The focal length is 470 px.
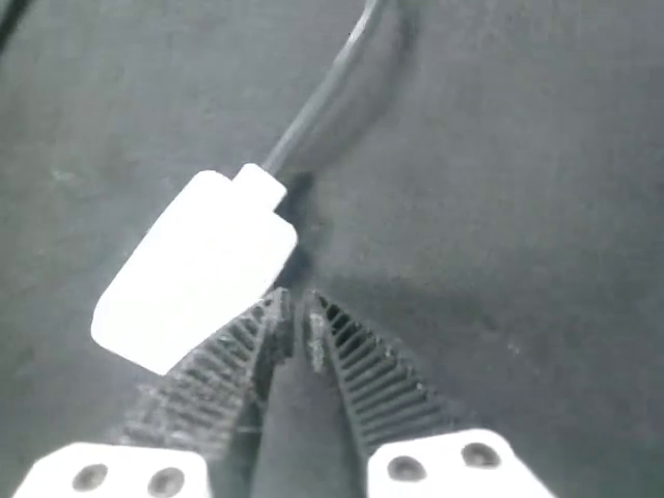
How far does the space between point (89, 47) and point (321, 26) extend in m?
0.07

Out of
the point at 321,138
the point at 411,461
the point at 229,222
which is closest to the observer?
the point at 411,461

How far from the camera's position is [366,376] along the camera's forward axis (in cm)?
9.3

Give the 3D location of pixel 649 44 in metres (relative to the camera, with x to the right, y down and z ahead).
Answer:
(0.092, -0.056, 0.133)

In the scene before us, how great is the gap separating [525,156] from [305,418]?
0.320ft

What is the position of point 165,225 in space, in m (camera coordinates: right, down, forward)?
(-0.040, -0.004, 0.118)

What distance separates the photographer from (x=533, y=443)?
132 millimetres

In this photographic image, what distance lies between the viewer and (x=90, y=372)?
0.458 feet

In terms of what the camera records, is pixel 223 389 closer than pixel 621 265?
Yes

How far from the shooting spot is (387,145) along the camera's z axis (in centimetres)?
13.6

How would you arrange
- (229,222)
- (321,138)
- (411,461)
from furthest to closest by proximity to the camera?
(321,138) → (229,222) → (411,461)

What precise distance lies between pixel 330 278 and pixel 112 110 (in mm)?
82

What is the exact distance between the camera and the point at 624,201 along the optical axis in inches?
5.20

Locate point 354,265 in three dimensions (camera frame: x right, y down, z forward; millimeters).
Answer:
(8, 7, 136)

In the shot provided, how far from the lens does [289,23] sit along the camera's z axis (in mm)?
138

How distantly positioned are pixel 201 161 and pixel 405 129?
0.197ft

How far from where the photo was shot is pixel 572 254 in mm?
133

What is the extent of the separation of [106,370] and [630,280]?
5.98 inches

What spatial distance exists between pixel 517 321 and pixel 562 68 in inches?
2.85

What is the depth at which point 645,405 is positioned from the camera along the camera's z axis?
0.428 ft

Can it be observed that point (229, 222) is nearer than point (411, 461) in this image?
No

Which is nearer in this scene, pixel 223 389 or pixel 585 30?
pixel 223 389

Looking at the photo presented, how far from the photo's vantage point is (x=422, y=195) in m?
0.14
